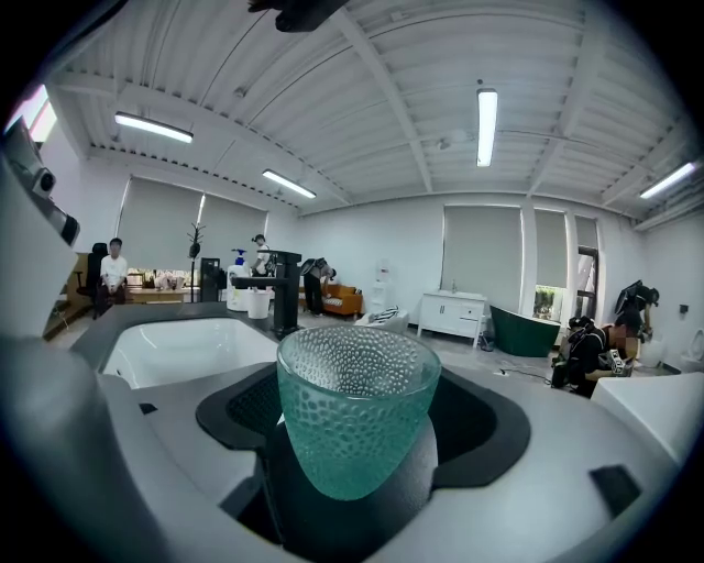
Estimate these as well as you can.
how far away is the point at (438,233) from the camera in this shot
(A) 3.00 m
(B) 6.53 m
(A) 3.00 m

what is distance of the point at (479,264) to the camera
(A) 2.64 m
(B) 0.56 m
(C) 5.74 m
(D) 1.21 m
(A) 2.64 m

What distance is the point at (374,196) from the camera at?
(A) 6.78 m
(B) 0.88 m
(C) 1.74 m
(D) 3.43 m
(D) 3.43 m

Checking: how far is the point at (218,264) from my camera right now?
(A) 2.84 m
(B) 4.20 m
(A) 2.84 m

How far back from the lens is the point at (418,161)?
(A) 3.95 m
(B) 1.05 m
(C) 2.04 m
(C) 2.04 m

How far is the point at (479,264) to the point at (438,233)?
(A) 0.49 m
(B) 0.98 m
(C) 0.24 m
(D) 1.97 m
(B) 0.98 m

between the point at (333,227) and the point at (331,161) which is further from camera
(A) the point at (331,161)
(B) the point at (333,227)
(B) the point at (333,227)

